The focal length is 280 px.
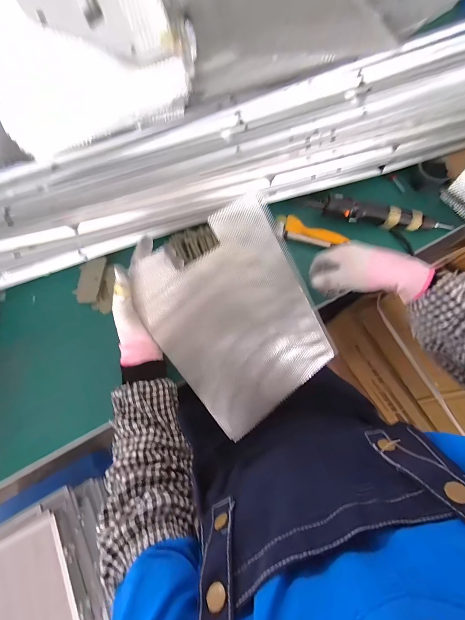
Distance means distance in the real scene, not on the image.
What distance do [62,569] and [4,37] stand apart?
2.935 ft

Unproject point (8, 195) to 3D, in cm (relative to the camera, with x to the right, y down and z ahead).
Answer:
(-37.0, -19.0, 46.9)

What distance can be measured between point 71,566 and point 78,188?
74.0 cm

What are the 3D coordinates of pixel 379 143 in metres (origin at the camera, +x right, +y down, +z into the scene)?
(0.279, -0.315, 0.537)

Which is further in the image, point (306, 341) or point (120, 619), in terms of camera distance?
point (306, 341)

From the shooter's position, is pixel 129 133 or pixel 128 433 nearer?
pixel 128 433

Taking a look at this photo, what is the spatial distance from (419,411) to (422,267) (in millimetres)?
506

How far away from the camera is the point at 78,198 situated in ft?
1.554

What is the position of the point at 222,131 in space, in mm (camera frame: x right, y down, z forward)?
(-18, -321, 512)

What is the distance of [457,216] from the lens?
575 millimetres

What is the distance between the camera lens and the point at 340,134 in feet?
1.772

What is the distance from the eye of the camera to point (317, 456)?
0.457 meters

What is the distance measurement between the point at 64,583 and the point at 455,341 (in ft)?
2.665

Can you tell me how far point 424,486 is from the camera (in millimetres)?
225

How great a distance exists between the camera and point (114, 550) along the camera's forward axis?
11.58 inches

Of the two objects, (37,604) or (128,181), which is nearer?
(128,181)

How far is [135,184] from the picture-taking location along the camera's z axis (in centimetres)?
47.3

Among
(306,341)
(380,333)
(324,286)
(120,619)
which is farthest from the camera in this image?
(380,333)

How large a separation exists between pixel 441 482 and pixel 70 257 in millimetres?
584

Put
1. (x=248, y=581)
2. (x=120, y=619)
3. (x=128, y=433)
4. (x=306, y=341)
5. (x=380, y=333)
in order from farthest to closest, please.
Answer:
(x=380, y=333)
(x=306, y=341)
(x=128, y=433)
(x=120, y=619)
(x=248, y=581)

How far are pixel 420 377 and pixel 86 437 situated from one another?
2.234 ft

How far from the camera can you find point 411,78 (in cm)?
65.0

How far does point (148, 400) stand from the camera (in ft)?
1.292
